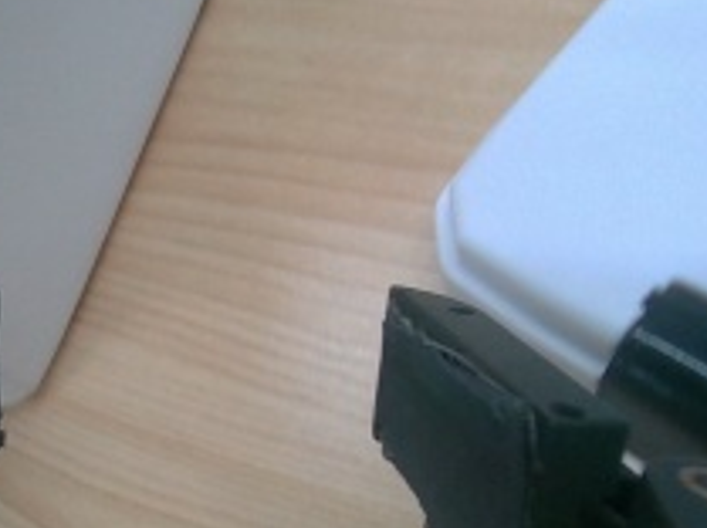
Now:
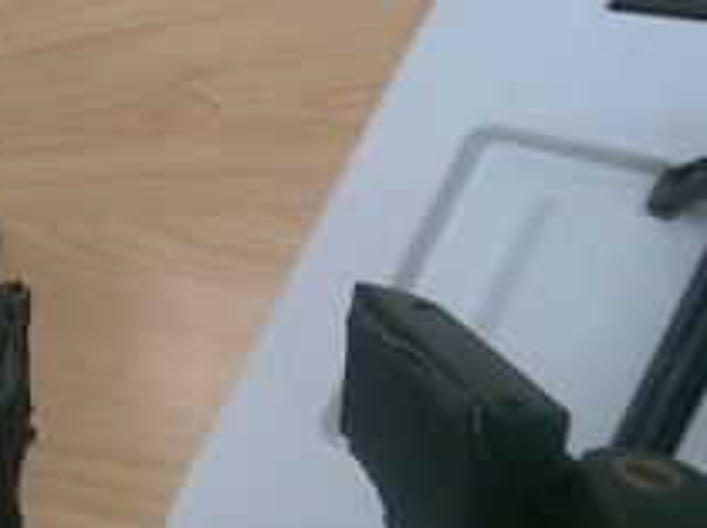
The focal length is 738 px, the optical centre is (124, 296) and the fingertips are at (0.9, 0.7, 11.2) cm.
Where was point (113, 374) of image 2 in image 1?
[368, 65]
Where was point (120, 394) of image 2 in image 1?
[374, 87]
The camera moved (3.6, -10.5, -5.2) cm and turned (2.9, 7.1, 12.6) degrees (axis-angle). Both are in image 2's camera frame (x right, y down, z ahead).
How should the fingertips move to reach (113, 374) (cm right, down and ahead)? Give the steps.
In image 1: (368, 65)
Lens distortion: small
Corrected for the turn = (368, 65) rotated by (-2.9, -7.1, -12.6) degrees = (219, 75)
Parallax in y = 75 - 374 = -299 px
Pixels from centre = 75 - 296 = -221 px
Depth = (focal length · move down - pixels from centre · move ahead) / parallax = (738 · (-10.5) - (-221) · (-5.2)) / (-299) = (-7749 - 1149.2) / (-299) = -8898.2 / (-299) = 29.8 cm
Right of the camera = (x - centre x) · depth / focal length = (113 - 124) · 29.8 / 738 = -0.4 cm
Down from the camera = (y - centre y) · depth / focal length = (374 - 296) · 29.8 / 738 = 3.1 cm
From the fingertips = (right, down, depth) - fingertips = (-0.4, 3.1, 29.8) - (0.9, 0.7, 11.2) = (-1.3, 2.4, 18.6) cm
Between the fingers? no
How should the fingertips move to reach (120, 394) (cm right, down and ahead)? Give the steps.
In image 1: (374, 87)
Lens distortion: small
Corrected for the turn = (374, 87) rotated by (-2.9, -7.1, -12.6) degrees = (229, 95)
Parallax in y = 95 - 394 = -299 px
Pixels from centre = 95 - 296 = -201 px
Depth = (focal length · move down - pixels from centre · move ahead) / parallax = (738 · (-10.5) - (-201) · (-5.2)) / (-299) = (-7749 - 1045.2) / (-299) = -8794.2 / (-299) = 29.4 cm
Right of the camera = (x - centre x) · depth / focal length = (120 - 124) · 29.4 / 738 = -0.2 cm
Down from the camera = (y - centre y) · depth / focal length = (394 - 296) · 29.4 / 738 = 3.9 cm
From the fingertips = (right, down, depth) - fingertips = (-0.2, 3.9, 29.4) - (0.9, 0.7, 11.2) = (-1.1, 3.2, 18.2) cm
Between the fingers? no
